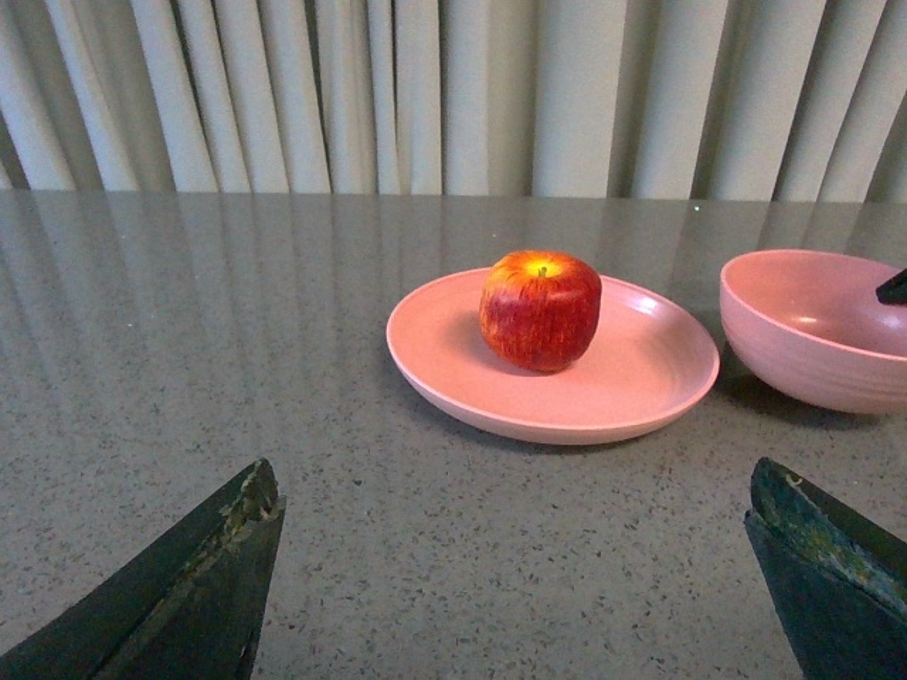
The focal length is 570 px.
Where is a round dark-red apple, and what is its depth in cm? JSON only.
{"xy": [540, 310], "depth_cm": 30.6}
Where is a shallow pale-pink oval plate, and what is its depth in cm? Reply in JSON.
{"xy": [624, 388], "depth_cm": 33.2}
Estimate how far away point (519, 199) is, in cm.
72.1
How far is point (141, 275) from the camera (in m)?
0.48
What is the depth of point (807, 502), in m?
0.08
